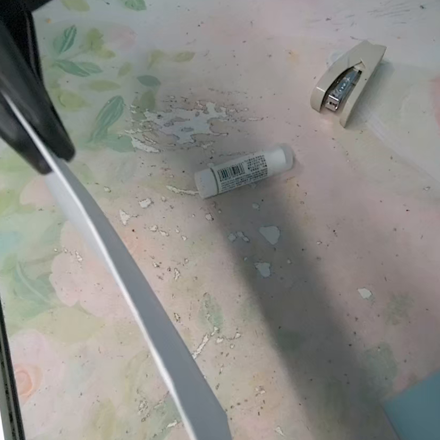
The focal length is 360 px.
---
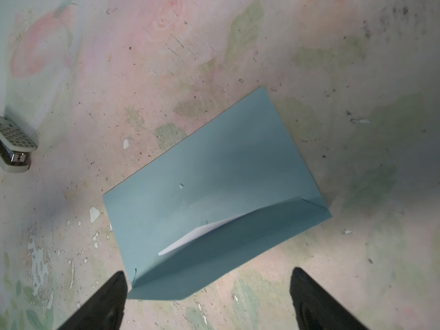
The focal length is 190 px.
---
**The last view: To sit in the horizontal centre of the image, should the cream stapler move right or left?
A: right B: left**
A

